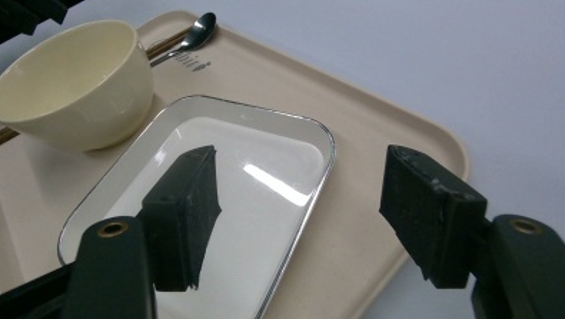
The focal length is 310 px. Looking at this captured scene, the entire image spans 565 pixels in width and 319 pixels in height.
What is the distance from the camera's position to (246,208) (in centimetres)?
20.4

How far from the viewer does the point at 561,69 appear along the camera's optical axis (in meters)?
0.22

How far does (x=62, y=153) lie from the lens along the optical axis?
0.923 feet

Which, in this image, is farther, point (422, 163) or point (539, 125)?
point (539, 125)

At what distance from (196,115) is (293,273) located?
0.536 ft

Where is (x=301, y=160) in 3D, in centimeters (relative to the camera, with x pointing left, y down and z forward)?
(-1.3, 0.1, 21.6)

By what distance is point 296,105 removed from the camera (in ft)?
0.82

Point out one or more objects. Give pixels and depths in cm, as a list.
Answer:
- dish (266, 173): 21.6 cm

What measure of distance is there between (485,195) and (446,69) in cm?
11.3

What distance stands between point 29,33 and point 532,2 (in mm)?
496

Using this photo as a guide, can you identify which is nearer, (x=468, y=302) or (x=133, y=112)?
(x=468, y=302)

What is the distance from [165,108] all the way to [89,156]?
0.253 ft

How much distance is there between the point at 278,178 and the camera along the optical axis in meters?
0.21

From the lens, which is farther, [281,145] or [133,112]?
[133,112]

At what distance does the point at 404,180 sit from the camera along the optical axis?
90 mm

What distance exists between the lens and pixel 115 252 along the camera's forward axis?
0.06m

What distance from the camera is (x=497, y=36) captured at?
0.25 metres

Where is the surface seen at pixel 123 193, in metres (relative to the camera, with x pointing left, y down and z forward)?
(0.121, 0.026, 0.236)
